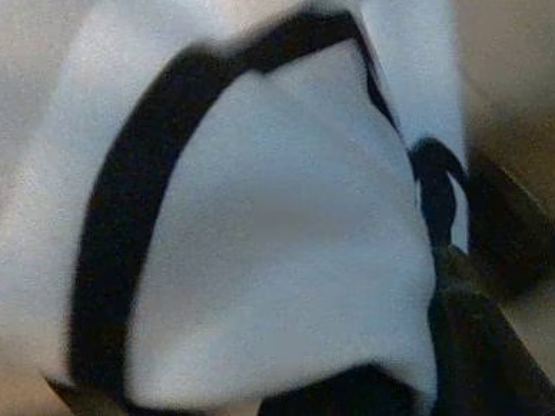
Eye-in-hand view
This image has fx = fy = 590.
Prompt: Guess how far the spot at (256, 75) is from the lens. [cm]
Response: 7.0 centimeters.

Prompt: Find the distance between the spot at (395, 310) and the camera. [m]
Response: 0.062 meters.

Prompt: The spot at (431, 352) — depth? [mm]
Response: 62 millimeters.

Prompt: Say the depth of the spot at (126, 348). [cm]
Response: 6.2 centimeters.

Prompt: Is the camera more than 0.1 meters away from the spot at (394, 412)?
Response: No.

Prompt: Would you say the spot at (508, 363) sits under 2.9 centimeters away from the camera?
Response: No.

